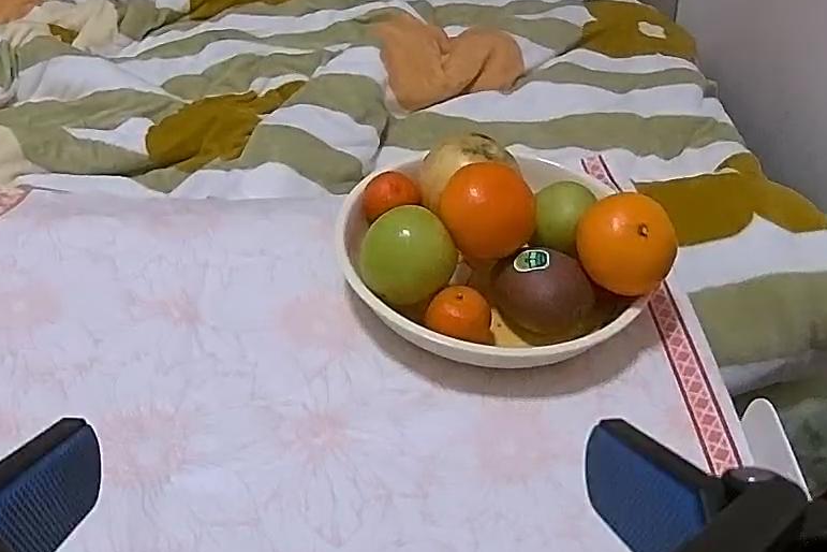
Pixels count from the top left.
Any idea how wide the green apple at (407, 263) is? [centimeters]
Something like 5.4 centimeters.
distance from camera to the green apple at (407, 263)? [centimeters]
That's 43.8 centimeters.
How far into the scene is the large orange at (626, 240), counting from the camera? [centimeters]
It's about 42.1 centimeters away.
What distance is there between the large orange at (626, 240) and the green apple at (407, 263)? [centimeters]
About 12.3 centimeters.
